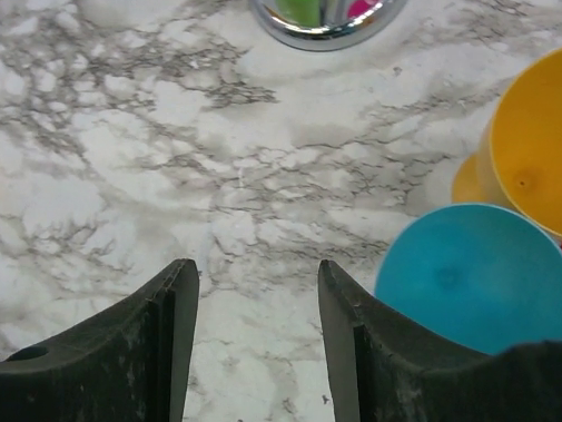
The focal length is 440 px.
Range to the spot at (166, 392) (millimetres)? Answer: 104
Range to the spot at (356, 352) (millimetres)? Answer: 79
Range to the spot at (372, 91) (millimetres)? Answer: 366
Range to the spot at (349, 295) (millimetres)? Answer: 106
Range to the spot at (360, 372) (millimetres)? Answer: 76
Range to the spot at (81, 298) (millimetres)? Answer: 428
